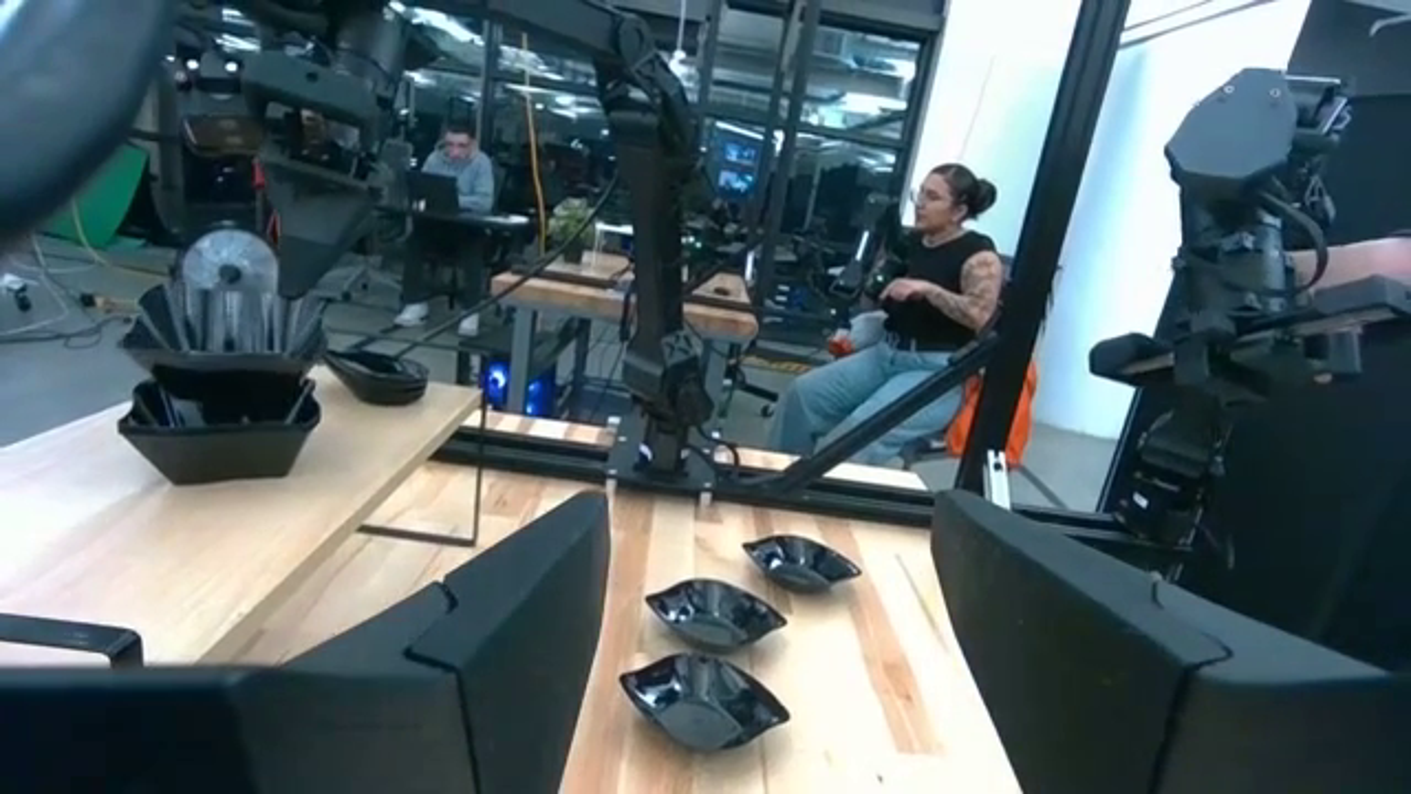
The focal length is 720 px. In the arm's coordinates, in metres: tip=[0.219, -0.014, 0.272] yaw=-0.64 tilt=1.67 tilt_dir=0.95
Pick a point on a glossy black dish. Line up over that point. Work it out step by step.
Glossy black dish: pixel (212, 440)
Spot straight below the gripper: below the picture
Error right in the picture ≈ -0.263 m
Error up in the picture ≈ 0.252 m
Picture right, in the arm's axes = (cos(yaw), sin(yaw)) = (cos(-0.64), sin(-0.64)) = (0.802, -0.597)
Picture up, in the arm's axes = (-sin(yaw), cos(yaw)) = (0.597, 0.802)
Move = error right × picture right + error up × picture up = -0.263 × (0.802, -0.597) + 0.252 × (0.597, 0.802) = (-0.060, 0.359) m
New position = tip + move = (0.219, -0.014) + (-0.060, 0.359) = (0.159, 0.345) m
Distance to move = √((-0.060)² + 0.359²) = 0.364 m
Lined up to begin with (within 0.02 m)? 0.364 ≥ 0.02, so no
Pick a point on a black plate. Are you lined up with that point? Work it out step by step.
Black plate: pixel (693, 693)
Spot straight below the gripper: below the picture
Error right in the picture ≈ 0.007 m
Error up in the picture ≈ 0.306 m
Picture right, in the arm's axes = (cos(yaw), sin(yaw)) = (cos(-0.64), sin(-0.64)) = (0.802, -0.597)
Picture up, in the arm's axes = (-sin(yaw), cos(yaw)) = (0.597, 0.802)
Move = error right × picture right + error up × picture up = 0.007 × (0.802, -0.597) + 0.306 × (0.597, 0.802) = (0.188, 0.241) m
New position = tip + move = (0.219, -0.014) + (0.188, 0.241) = (0.407, 0.227) m
Distance to move = √(0.188² + 0.241²) = 0.306 m
Lined up (within 0.02 m)? 0.306 ≥ 0.02, so no
